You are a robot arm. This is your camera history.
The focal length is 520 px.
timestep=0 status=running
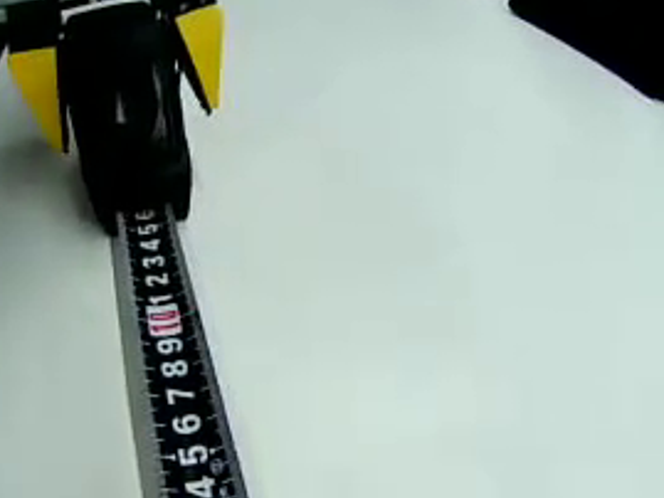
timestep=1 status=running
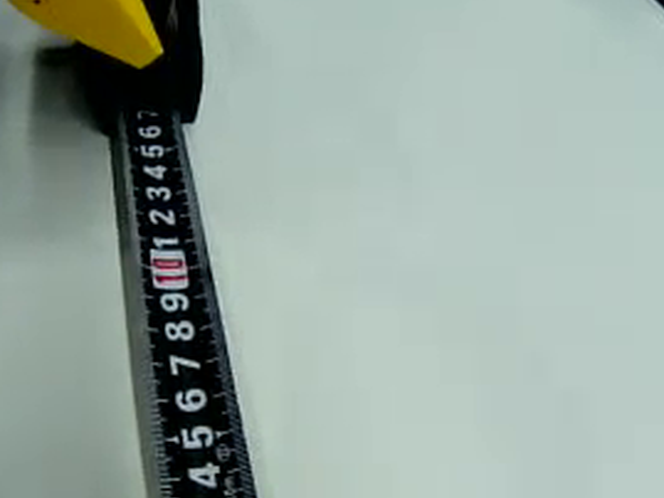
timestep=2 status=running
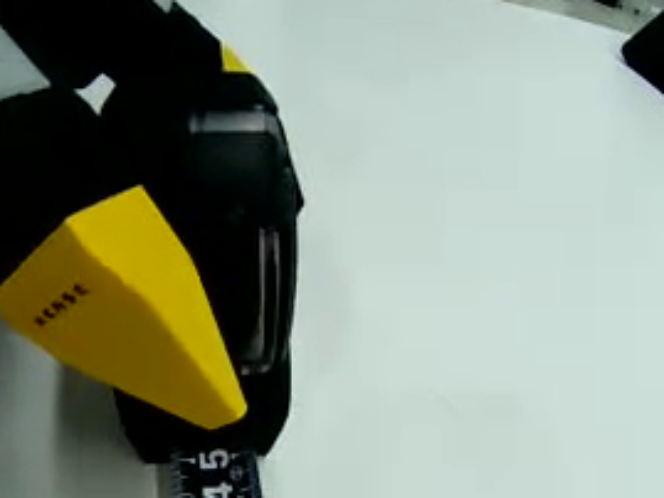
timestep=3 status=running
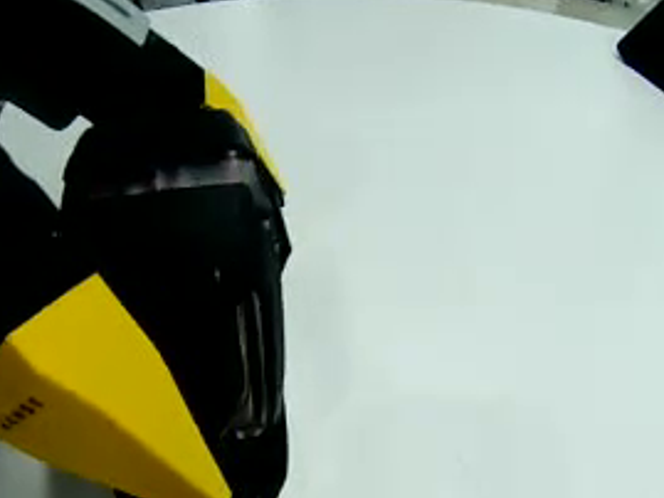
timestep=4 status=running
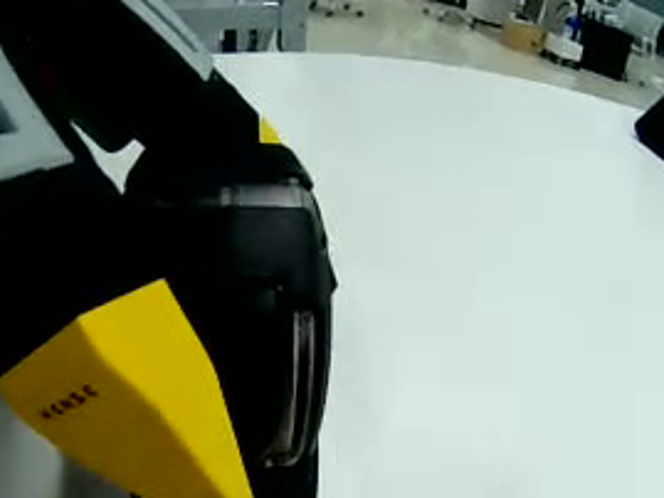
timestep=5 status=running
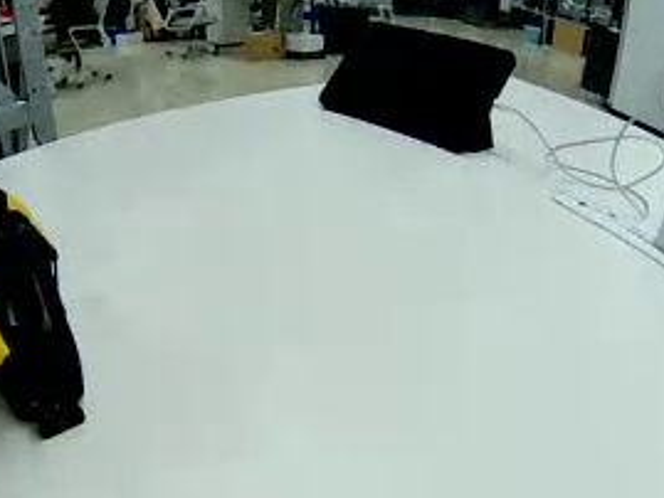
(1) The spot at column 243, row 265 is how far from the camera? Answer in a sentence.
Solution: The spot at column 243, row 265 sits 0.35 metres from the camera.
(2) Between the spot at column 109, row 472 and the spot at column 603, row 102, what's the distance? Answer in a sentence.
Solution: Going straight from the spot at column 109, row 472 to the spot at column 603, row 102 covers 5.77 metres.
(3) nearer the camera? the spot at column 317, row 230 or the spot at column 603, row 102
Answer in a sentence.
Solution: Of the two, the spot at column 317, row 230 and the spot at column 603, row 102, the one nearest the camera is the spot at column 317, row 230.
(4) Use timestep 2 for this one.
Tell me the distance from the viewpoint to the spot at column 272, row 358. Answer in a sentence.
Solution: The scene depth at the spot at column 272, row 358 is 0.11 metres.
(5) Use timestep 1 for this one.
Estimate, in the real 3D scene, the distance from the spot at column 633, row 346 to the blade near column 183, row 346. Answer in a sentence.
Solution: Measured point to point, the spot at column 633, row 346 and the blade near column 183, row 346 are 0.16 metres apart.
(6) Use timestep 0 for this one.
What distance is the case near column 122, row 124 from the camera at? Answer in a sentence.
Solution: In camera coordinates, the case near column 122, row 124 has a depth of 0.19 metres.
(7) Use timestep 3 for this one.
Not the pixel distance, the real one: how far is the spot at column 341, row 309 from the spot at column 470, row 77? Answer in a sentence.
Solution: The estimated distance from the spot at column 470, row 77 to the spot at column 341, row 309 is 0.24 metres.
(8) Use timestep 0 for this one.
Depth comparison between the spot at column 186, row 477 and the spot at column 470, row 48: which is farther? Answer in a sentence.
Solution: Of the spot at column 186, row 477 and the spot at column 470, row 48, the camera is farther from the spot at column 470, row 48.
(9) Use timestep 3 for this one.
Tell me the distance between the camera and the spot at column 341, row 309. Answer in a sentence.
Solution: Along the camera's viewing axis, the spot at column 341, row 309 is 0.18 metres out.
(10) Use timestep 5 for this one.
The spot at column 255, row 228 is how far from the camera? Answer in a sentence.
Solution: The estimated depth of the spot at column 255, row 228 from the camera is 0.39 metres.
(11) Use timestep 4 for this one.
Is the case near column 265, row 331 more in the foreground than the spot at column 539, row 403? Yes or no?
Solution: yes
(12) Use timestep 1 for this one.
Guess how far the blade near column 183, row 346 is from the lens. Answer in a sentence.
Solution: The blade near column 183, row 346 lies at roughly 0.13 metres from the camera.
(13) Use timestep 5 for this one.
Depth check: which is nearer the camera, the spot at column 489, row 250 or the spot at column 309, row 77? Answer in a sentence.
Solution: Of the spot at column 489, row 250 and the spot at column 309, row 77, nearest the camera position is the spot at column 489, row 250.
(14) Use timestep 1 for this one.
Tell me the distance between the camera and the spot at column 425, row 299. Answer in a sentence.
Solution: The camera is separated from the spot at column 425, row 299 by 0.17 metres.
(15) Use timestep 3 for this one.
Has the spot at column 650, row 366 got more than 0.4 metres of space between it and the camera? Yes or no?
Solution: no
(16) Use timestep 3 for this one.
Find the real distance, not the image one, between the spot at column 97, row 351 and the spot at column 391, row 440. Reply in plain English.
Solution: Straight-line distance, the spot at column 97, row 351 to the spot at column 391, row 440: 0.10 metres.
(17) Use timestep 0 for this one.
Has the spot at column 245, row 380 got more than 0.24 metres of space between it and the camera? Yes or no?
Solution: no
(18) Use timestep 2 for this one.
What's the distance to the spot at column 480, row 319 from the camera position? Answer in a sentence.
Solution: Seen from the camera, the spot at column 480, row 319 lies at a depth of 0.19 metres.
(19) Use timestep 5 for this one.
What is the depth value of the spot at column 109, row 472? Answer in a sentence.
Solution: In camera coordinates, the spot at column 109, row 472 has a depth of 0.20 metres.
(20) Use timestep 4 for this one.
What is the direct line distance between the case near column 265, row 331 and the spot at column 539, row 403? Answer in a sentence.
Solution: Going straight from the case near column 265, row 331 to the spot at column 539, row 403 covers 0.13 metres.
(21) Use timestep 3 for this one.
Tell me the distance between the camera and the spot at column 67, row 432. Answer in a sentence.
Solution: From the lens, the spot at column 67, row 432 is about 0.07 metres away.
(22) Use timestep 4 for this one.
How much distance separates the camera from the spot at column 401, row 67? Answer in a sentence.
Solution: The spot at column 401, row 67 has a depth from the camera of 0.49 metres.
